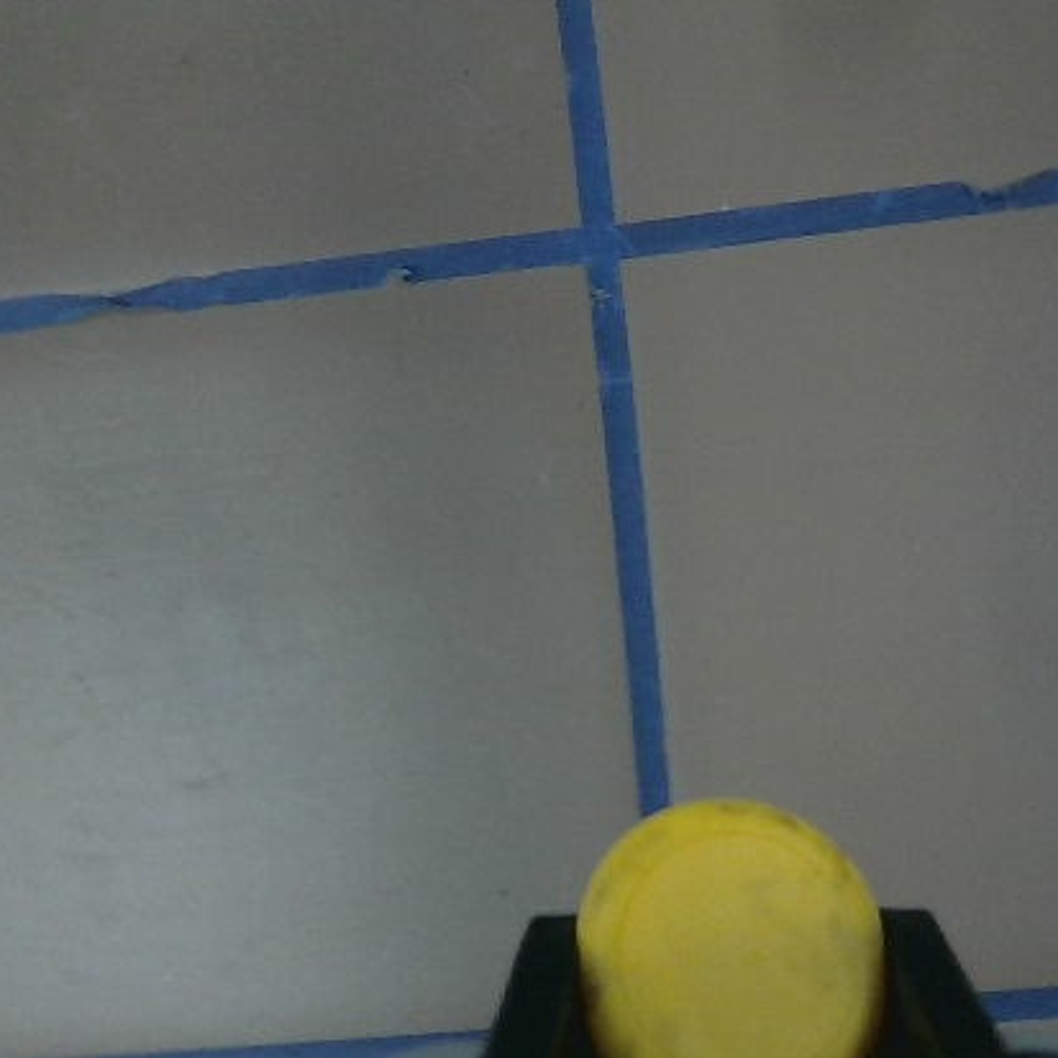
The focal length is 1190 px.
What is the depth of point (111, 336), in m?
0.35
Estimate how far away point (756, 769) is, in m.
0.36
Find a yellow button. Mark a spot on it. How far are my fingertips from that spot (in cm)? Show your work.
Where the fingertips would meet: at (726, 988), depth ≈ 16.0 cm
Yellow button: at (726, 926), depth ≈ 14.3 cm
Forward = object depth - fingertip depth = 14.3 - 16.0 = -1.7 cm
Right of the fingertips ≈ -0.1 cm
Down from the fingertips ≈ -1.4 cm
Straight-line distance = sqrt(forward^2 + right^2 + down^2) = sqrt((-1.7)^2 + (-0.1)^2 + (-1.4)^2) = 2.2 cm
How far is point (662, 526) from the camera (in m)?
0.35
